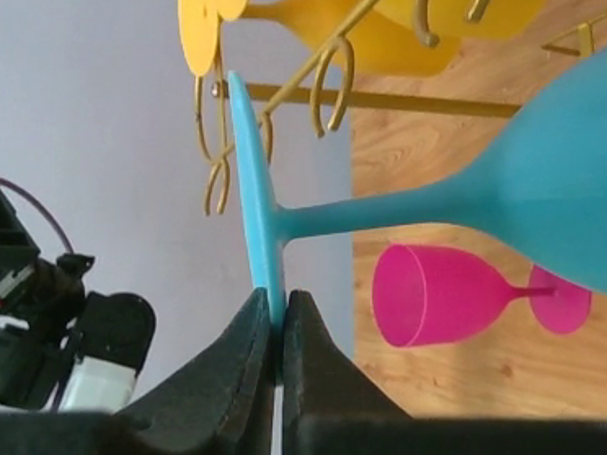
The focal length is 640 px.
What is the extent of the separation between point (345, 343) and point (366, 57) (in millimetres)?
674

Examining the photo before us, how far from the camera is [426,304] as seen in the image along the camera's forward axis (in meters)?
0.461

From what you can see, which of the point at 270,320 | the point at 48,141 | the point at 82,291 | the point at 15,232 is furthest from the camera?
the point at 48,141

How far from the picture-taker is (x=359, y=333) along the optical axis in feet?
3.024

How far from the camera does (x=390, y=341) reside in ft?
1.659

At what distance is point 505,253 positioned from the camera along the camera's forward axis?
630 mm

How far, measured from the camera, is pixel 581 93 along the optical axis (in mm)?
145

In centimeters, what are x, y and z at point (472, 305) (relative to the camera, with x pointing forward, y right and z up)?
(48.3, 12.9, -6.0)

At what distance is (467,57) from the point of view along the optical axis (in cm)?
69.8

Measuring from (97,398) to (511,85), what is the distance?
0.488 meters

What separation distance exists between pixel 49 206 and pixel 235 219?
0.264 meters

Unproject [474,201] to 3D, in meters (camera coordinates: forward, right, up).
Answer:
(0.151, 0.041, 0.006)

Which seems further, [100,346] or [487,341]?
[487,341]

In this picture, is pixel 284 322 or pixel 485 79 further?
pixel 485 79

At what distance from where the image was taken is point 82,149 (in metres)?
0.893

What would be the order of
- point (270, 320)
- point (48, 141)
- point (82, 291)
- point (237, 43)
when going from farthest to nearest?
point (237, 43)
point (48, 141)
point (82, 291)
point (270, 320)

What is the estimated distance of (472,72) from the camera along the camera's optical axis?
0.687m

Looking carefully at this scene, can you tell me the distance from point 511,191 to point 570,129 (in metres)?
0.019

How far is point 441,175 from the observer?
739 mm

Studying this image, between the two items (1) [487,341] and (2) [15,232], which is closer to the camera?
(2) [15,232]

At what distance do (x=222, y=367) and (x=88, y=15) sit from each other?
0.924m

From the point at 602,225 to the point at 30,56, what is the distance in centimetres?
89.4

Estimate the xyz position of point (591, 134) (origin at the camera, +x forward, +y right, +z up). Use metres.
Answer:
(0.138, 0.063, 0.020)
